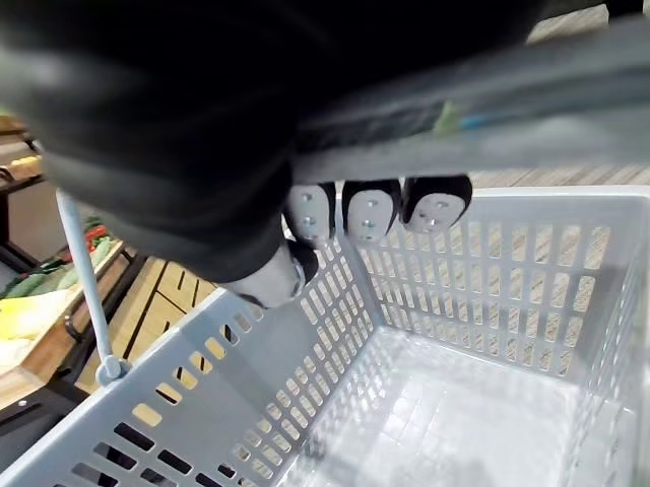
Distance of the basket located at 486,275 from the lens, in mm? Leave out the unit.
249
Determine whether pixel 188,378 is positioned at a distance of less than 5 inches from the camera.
no
